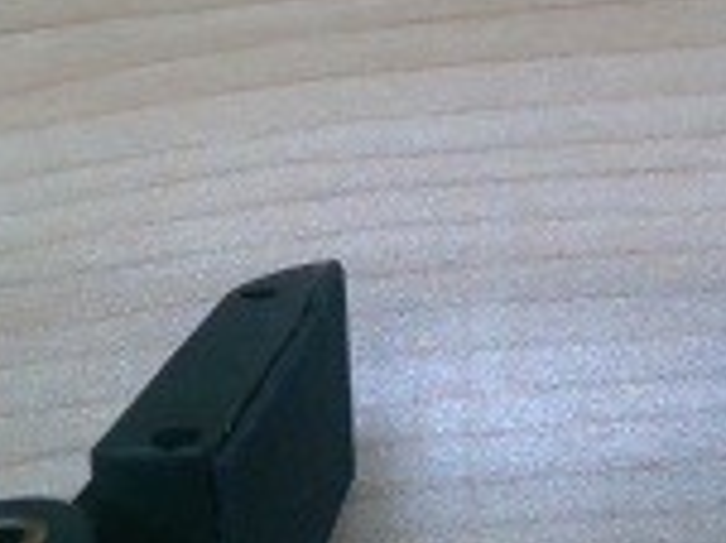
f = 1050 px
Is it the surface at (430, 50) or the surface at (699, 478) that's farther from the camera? surface at (430, 50)
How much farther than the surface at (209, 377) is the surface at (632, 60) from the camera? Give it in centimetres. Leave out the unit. 5.2
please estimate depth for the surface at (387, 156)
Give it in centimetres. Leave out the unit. 12.9
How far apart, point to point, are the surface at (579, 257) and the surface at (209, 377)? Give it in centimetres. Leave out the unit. 5.4
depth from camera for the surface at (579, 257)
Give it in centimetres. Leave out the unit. 11.8
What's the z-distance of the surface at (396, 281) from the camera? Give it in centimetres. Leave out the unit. 12.0
